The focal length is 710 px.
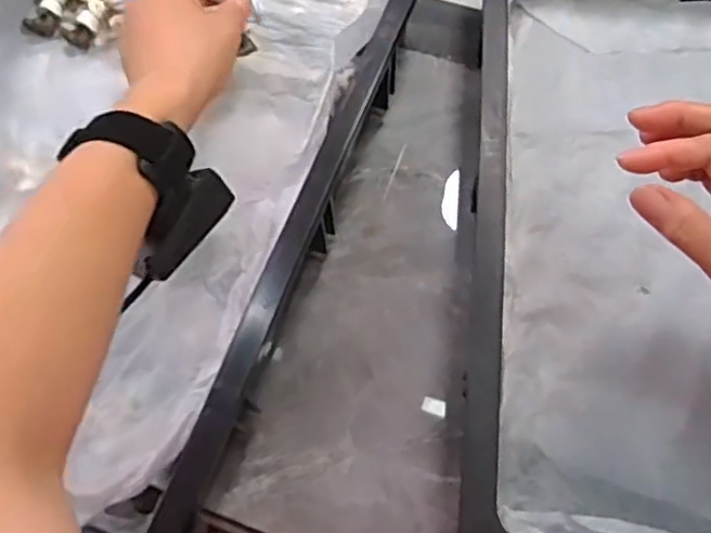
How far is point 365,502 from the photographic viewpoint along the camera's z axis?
0.442 m

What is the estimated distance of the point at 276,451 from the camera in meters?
0.455

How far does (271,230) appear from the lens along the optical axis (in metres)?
0.434

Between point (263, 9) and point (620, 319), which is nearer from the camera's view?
point (620, 319)

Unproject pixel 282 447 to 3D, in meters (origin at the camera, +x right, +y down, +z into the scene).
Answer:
(-0.042, 0.108, 0.456)

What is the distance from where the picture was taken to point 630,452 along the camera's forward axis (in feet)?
1.409

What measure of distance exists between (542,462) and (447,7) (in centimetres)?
36.0

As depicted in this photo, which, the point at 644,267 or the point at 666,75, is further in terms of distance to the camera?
the point at 666,75

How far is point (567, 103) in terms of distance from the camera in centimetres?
52.4

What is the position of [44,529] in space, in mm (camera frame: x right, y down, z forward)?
(-108, 91, 275)

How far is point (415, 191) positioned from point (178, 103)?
19.6 cm

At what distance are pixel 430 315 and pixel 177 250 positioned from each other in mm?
169

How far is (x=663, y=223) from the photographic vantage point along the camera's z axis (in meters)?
0.331

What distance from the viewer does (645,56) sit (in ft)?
1.726

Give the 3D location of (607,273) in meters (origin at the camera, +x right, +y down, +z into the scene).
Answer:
(0.169, 0.004, 0.467)

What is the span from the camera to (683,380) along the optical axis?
43.8 centimetres

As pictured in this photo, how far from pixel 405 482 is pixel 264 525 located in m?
0.085

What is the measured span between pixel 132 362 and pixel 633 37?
0.434 m

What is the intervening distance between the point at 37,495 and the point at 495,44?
1.141 ft

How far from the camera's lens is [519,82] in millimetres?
528
